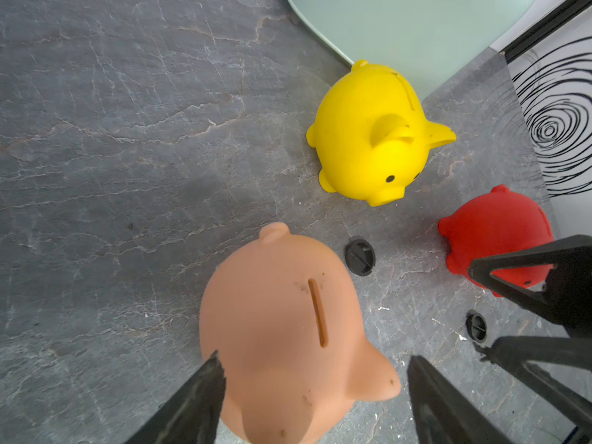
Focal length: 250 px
> If the yellow piggy bank @ (372, 134) and the red piggy bank @ (500, 224) swapped places, which way would the red piggy bank @ (500, 224) have to move across the image, left or right?
left
> Would a sideways shift to the camera's left take the gripper away from or toward the red piggy bank @ (500, 224)?
away from
> As seen from the camera, a string stretched from the gripper to the yellow piggy bank @ (372, 134) would run in which direction, left or right?
right
> Suppose a haze effect is added that grows stronger toward the bottom of the picture; which of the red piggy bank @ (500, 224) or the yellow piggy bank @ (372, 134) looks hazier?
the red piggy bank
> Does a band rising from the image's bottom edge touch the yellow piggy bank @ (372, 134) before it touches the red piggy bank @ (500, 224)?
no
